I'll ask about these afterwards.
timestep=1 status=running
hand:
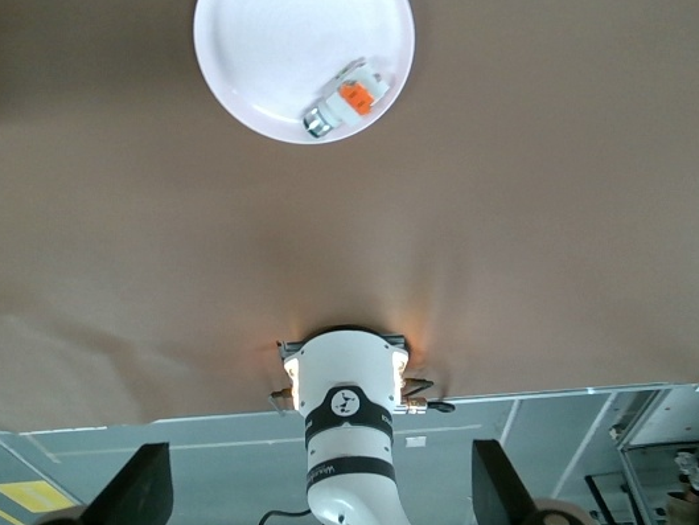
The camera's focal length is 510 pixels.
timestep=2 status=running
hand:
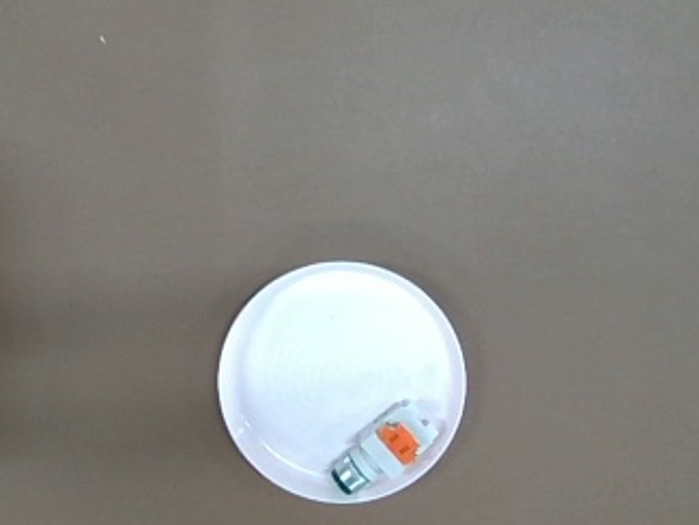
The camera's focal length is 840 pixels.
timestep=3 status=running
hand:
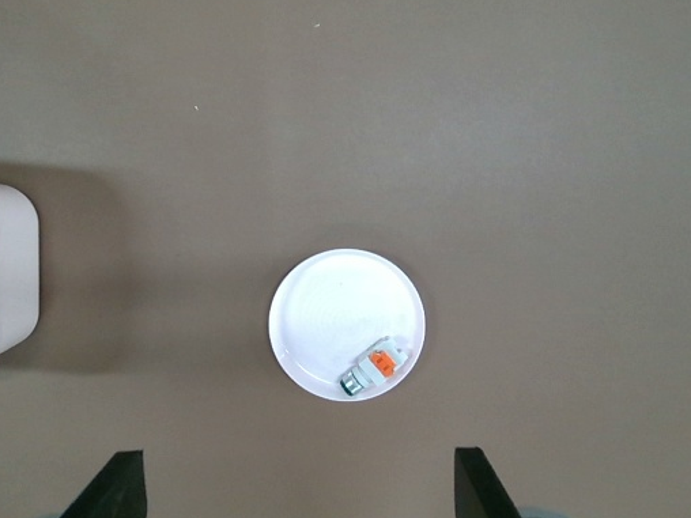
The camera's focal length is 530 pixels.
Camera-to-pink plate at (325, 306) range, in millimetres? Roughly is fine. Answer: 633
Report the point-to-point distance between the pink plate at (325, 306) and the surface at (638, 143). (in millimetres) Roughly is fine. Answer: 406
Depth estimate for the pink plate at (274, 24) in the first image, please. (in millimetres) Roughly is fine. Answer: 431
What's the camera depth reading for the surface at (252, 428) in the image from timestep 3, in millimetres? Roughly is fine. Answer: 657
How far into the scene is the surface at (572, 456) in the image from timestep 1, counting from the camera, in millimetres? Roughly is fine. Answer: 2943
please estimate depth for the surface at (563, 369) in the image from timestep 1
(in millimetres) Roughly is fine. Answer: 849
